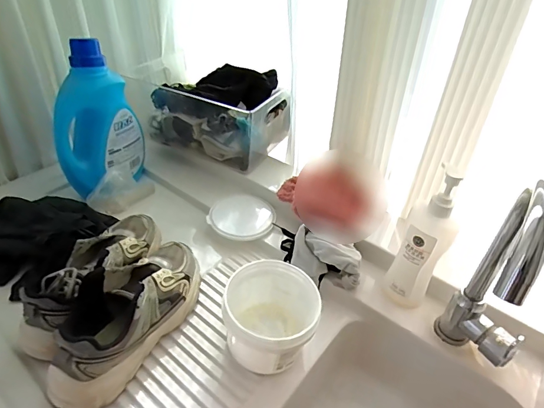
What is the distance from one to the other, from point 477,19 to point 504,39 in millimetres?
41

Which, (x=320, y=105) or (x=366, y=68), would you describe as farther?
(x=320, y=105)

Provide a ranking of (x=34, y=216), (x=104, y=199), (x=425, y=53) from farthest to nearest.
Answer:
(x=104, y=199) > (x=34, y=216) > (x=425, y=53)

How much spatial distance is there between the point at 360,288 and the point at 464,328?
155mm

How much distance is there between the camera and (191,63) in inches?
38.50

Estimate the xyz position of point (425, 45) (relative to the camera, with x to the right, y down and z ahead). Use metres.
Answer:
(0.208, -0.214, 0.509)

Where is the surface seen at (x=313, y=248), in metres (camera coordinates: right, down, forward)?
(0.067, 0.071, 0.604)

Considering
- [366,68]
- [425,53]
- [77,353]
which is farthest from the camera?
[366,68]

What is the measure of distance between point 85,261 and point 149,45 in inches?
23.41

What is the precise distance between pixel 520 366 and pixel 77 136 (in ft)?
2.638

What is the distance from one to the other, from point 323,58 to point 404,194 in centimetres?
28.8

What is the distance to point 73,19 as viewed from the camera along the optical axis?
74.5cm

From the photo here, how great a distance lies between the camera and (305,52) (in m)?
0.674

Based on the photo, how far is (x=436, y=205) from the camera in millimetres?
490

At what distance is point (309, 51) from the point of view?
2.212ft

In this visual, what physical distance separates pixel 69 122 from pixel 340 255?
0.533m

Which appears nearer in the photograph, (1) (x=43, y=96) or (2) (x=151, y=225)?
(2) (x=151, y=225)

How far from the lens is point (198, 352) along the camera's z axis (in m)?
0.510

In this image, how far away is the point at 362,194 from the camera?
684mm

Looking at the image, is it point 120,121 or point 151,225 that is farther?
point 120,121

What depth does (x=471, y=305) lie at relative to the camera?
509 mm

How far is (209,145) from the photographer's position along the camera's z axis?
0.797m

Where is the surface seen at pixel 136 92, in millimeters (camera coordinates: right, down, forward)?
(-341, -280, 946)
